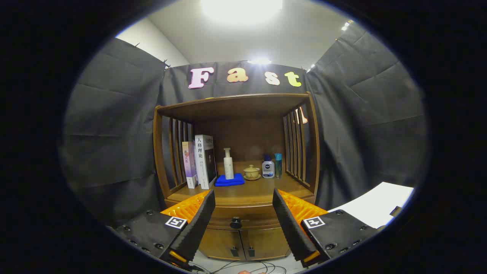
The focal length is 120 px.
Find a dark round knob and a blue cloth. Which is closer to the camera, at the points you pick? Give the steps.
Dark round knob: pixel (236, 225), depth ≈ 28.7 cm
Blue cloth: pixel (237, 181), depth ≈ 53.4 cm
Comparison: 28.7 < 53.4
Closer to the camera: dark round knob
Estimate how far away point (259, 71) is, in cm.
126.5
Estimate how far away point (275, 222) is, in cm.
32.3
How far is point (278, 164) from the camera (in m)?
0.579
